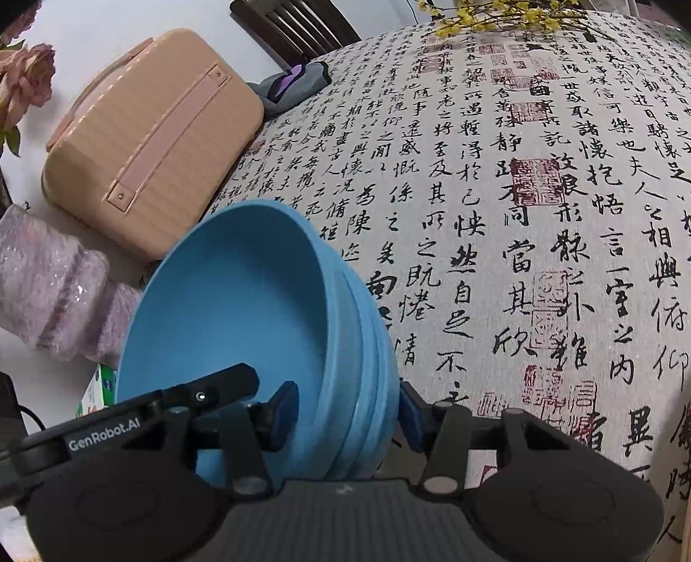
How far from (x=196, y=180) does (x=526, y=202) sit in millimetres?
393

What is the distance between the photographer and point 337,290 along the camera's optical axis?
0.346ft

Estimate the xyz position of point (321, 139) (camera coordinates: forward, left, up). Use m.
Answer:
(0.371, 0.029, 0.173)

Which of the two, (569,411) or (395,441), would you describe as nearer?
(569,411)

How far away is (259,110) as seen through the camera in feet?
1.532

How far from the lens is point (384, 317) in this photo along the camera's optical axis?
211 millimetres

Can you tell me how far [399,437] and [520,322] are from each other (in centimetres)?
9.5

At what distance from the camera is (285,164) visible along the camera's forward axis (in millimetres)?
383

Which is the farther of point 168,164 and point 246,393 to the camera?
point 168,164

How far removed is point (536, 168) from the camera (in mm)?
206

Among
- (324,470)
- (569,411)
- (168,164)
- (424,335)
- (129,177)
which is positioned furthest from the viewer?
(168,164)

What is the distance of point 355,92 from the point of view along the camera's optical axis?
1.318 ft

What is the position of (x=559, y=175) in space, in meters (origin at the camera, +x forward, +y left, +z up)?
(0.193, -0.156, 0.081)

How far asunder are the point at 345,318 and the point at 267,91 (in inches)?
20.87

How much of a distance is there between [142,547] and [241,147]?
0.507 m

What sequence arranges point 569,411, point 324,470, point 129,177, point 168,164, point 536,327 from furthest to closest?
point 168,164 → point 129,177 → point 536,327 → point 569,411 → point 324,470

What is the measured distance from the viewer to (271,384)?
0.536 ft

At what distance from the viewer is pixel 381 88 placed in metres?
0.376

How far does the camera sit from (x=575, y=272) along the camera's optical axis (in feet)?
0.523

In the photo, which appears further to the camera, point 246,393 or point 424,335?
point 424,335

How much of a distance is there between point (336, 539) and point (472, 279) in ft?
0.586

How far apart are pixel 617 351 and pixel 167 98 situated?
51.8 centimetres

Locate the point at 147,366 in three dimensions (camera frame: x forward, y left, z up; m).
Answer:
(0.156, 0.112, -0.046)
